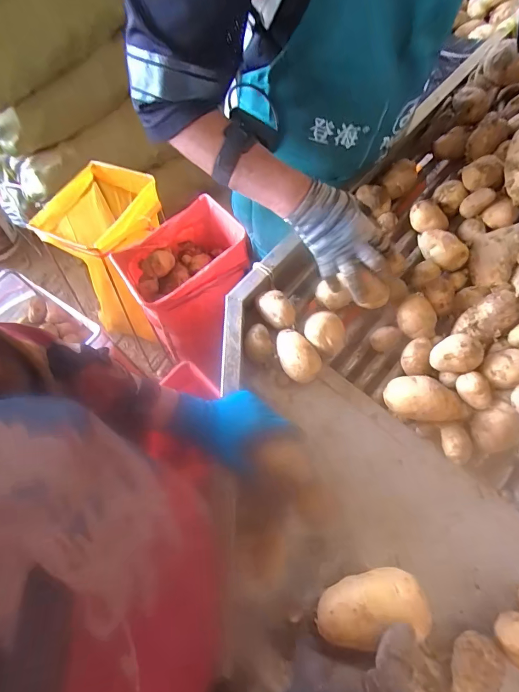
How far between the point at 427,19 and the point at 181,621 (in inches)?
24.83

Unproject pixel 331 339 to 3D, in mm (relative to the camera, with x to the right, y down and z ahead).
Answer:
(102, -9, 521)

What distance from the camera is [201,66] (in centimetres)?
43.8

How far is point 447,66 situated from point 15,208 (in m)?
1.668

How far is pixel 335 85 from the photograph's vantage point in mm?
483

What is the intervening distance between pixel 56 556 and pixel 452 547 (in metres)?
0.470

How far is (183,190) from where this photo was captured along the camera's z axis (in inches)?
62.02

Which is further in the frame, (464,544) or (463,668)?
(464,544)

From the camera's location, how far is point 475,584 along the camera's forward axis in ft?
1.489

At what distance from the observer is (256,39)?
1.649ft

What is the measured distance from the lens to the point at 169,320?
844mm

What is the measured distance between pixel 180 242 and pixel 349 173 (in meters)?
0.537

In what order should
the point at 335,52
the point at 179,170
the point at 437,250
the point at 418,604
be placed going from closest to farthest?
the point at 418,604
the point at 335,52
the point at 437,250
the point at 179,170

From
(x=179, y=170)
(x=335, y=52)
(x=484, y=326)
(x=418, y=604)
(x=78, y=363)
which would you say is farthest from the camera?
(x=179, y=170)

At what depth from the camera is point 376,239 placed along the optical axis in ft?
1.639

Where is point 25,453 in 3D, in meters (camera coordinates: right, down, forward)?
(-0.141, 0.065, 0.221)

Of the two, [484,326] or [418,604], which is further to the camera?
[484,326]

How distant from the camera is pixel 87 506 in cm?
22.9

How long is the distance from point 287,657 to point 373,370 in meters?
0.383

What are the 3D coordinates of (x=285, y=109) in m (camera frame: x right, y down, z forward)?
(0.038, -0.350, 0.544)

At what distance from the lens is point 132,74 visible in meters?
0.460

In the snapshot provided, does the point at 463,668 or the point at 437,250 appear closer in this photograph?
the point at 463,668

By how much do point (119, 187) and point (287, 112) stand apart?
67.0cm
